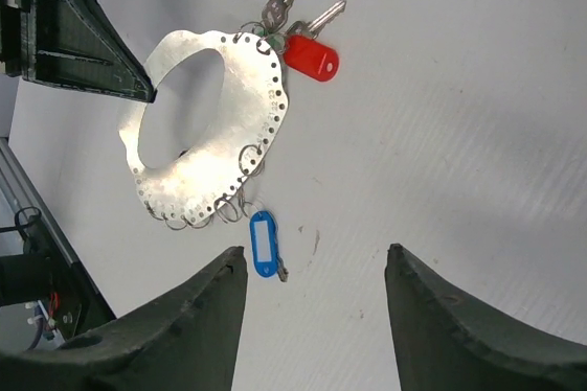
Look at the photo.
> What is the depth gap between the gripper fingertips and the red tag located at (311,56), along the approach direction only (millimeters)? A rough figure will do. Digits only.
185
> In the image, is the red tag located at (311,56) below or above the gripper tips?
above
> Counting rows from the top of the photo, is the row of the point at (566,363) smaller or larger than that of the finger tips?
larger
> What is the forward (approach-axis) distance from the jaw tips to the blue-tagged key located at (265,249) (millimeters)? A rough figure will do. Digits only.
104
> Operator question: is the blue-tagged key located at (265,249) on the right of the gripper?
no
